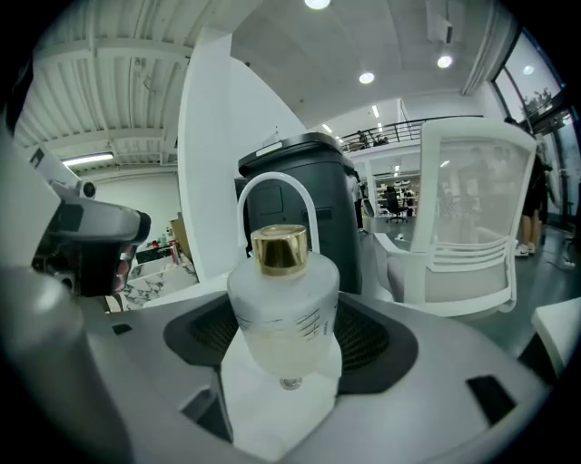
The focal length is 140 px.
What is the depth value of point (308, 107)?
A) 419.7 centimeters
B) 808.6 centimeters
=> A) 419.7 centimeters
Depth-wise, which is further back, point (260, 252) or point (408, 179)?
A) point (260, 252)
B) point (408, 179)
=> B) point (408, 179)
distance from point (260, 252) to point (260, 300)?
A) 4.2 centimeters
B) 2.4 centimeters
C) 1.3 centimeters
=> B) 2.4 centimeters
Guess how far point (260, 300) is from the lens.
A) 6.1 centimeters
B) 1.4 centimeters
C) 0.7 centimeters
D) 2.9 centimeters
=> A) 6.1 centimeters
